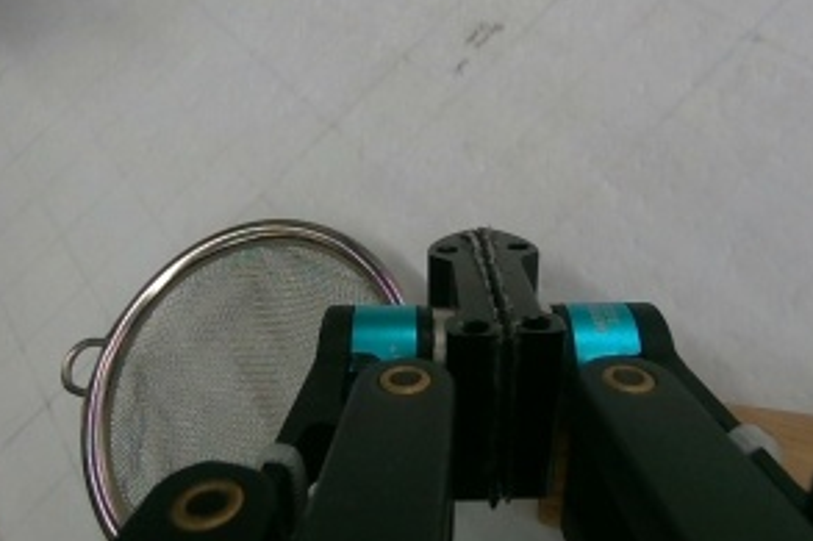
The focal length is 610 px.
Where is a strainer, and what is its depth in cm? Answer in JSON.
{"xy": [206, 359], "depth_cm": 12.5}
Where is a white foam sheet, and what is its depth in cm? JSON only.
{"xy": [695, 101], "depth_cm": 12.0}
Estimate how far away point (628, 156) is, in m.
0.12
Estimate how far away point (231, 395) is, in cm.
11.9
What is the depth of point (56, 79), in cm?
19.2
